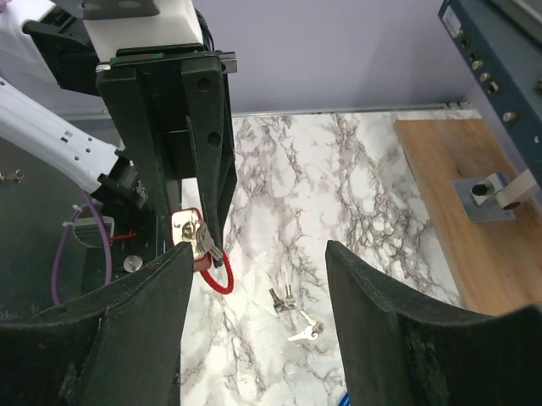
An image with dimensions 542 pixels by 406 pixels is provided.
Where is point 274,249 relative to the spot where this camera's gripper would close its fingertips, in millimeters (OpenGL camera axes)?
(9, -57, -432)

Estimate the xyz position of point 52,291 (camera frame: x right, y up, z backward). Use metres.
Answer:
(-0.342, -0.134, -0.508)

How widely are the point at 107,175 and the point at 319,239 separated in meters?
0.356

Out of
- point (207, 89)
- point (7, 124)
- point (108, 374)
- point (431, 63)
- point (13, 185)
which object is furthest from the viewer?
point (431, 63)

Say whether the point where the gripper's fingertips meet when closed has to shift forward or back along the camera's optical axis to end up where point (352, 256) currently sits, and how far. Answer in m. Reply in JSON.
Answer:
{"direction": "back", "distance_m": 0.031}

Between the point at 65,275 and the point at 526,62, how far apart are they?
2.315ft

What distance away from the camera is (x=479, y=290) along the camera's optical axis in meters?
0.557

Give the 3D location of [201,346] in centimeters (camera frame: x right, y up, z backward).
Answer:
(-10.6, -21.0, -49.0)

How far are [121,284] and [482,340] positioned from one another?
0.288ft

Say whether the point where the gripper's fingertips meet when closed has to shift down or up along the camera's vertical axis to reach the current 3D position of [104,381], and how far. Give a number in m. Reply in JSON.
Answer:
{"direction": "down", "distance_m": 0.018}

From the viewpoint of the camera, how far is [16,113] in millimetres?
393

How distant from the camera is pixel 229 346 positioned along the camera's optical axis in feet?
1.618

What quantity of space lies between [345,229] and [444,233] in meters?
0.184

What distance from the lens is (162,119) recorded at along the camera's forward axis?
21.2cm

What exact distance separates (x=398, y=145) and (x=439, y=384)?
2.413ft

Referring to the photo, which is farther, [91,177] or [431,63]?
[431,63]

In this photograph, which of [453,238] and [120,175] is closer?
[120,175]

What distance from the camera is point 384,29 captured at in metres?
0.662

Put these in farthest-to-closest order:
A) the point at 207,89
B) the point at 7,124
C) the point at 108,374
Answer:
1. the point at 7,124
2. the point at 207,89
3. the point at 108,374

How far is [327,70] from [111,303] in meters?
0.738

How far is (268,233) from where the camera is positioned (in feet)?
1.950

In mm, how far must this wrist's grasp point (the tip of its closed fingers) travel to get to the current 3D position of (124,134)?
108

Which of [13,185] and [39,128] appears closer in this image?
[39,128]

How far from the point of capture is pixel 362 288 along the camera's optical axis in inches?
3.53

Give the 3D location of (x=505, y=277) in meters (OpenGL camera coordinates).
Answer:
(0.403, -0.126, -0.571)

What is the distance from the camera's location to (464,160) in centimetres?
70.4

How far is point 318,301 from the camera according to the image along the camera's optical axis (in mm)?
538
